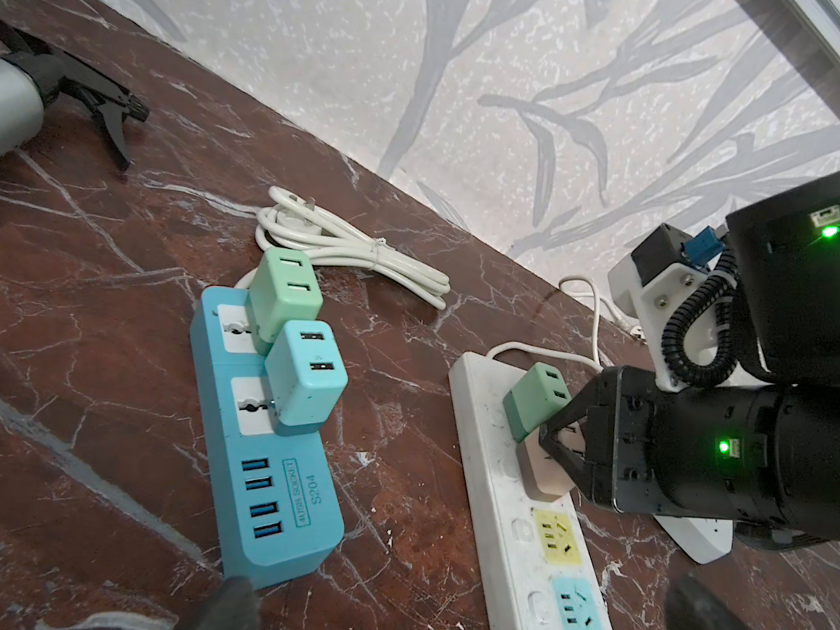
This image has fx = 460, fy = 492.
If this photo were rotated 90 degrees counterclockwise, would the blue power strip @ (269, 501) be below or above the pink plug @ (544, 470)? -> Below
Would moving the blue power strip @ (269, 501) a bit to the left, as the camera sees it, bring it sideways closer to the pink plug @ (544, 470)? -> No
